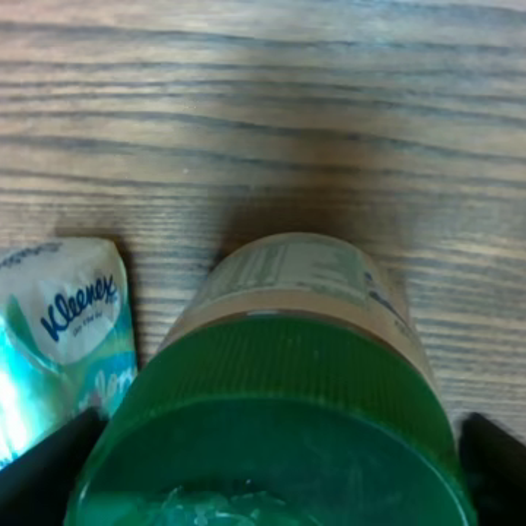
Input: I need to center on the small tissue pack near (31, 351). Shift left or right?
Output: The small tissue pack near (31, 351)? left.
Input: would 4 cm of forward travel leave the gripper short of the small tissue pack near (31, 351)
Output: no
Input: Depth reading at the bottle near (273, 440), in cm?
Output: It's 6.5 cm away.
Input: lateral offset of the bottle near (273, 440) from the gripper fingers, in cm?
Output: Around 0.3 cm left.
